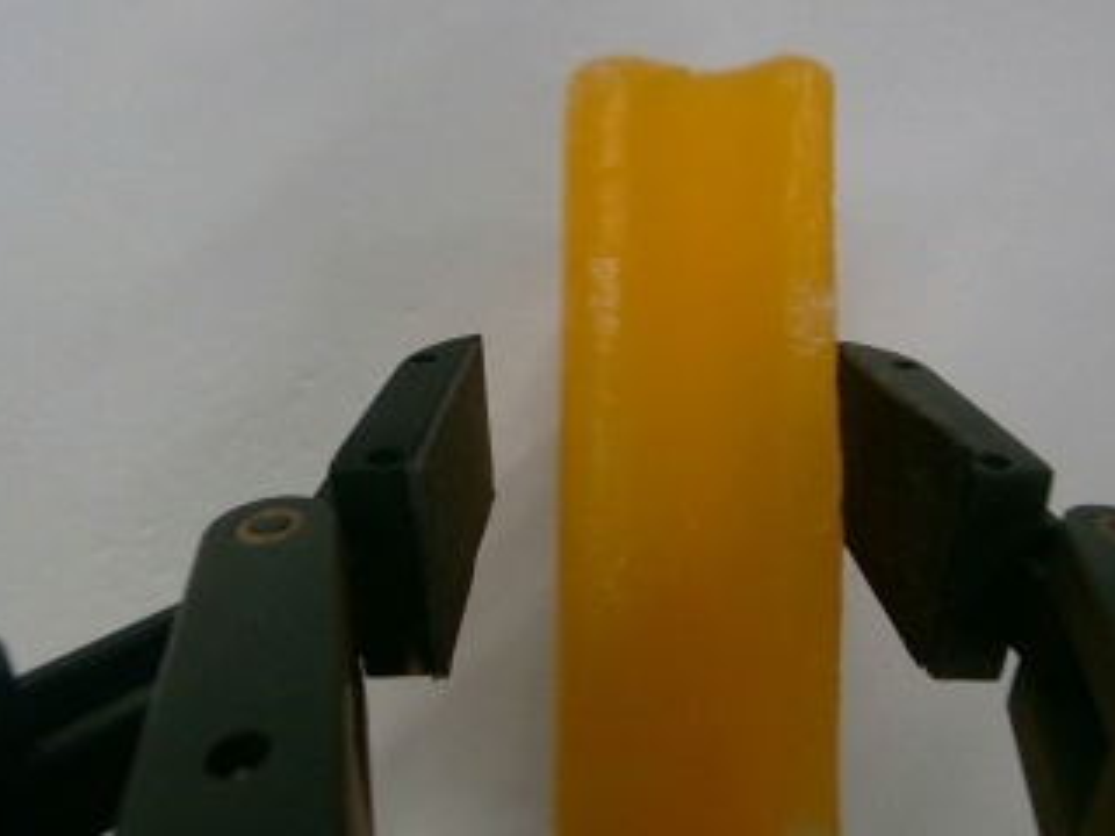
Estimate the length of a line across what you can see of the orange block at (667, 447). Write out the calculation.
Physical size ≈ 2.9 cm
Endpoints: (563, 446), (841, 449)
Size in the image = √((841 − 563)² + (449 − 446)²) = 278 px
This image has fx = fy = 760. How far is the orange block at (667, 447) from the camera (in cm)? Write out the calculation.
Depth = focal length × physical size / size in the image = 760 × 2.9 / 278 = 7.9 cm
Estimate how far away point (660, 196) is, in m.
0.075
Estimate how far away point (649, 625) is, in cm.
7.6
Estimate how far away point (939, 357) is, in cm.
14.3
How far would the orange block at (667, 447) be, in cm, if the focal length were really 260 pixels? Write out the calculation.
Depth = focal length × physical size / size in the image = 260 × 2.9 / 278 = 2.7 cm
